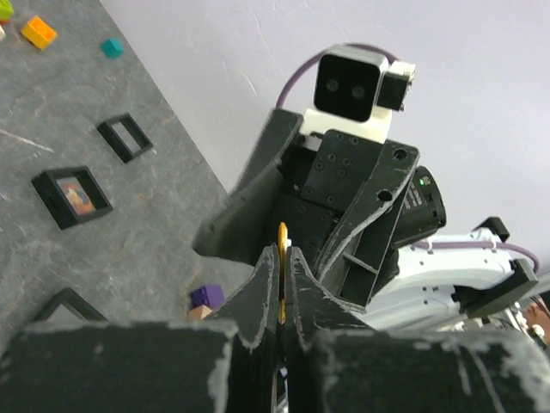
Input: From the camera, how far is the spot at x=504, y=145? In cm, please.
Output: Roughly 68.9cm.
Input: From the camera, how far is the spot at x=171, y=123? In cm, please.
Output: Roughly 76.5cm.
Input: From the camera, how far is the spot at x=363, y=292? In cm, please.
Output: Roughly 20.7cm.
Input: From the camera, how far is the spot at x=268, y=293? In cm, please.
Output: Roughly 9.5cm.
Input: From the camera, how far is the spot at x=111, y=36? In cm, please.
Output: Roughly 72.9cm.
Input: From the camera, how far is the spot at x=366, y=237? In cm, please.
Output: Roughly 21.6cm.
